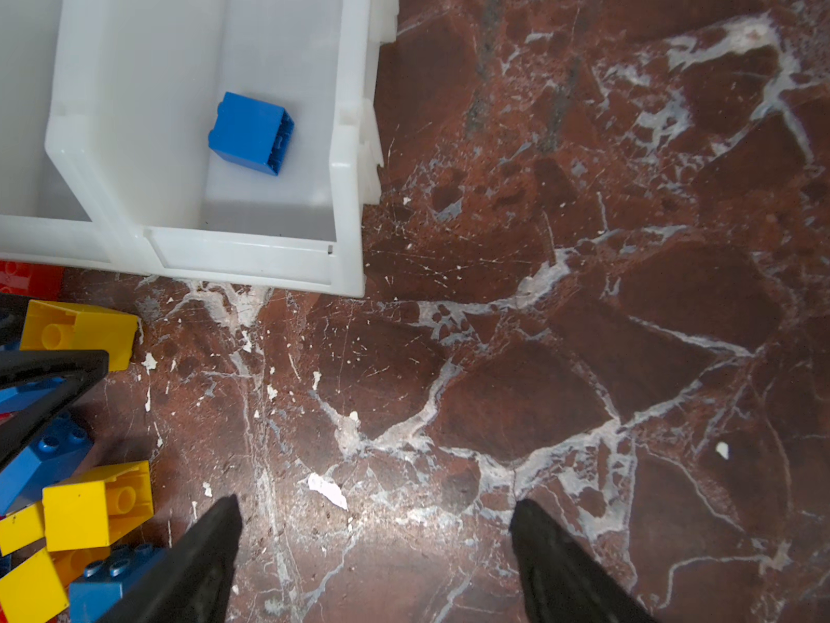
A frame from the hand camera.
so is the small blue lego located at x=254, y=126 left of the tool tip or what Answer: yes
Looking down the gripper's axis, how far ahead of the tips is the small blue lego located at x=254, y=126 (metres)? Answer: 0.16
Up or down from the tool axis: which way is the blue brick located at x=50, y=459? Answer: down
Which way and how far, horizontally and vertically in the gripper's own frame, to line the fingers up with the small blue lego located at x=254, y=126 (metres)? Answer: left: 0.06, up: 0.09
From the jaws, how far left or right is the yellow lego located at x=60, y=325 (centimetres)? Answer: left: 16
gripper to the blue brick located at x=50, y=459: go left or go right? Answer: left
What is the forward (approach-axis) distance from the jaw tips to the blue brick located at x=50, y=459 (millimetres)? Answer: 82
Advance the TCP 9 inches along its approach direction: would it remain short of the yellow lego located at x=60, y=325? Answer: no
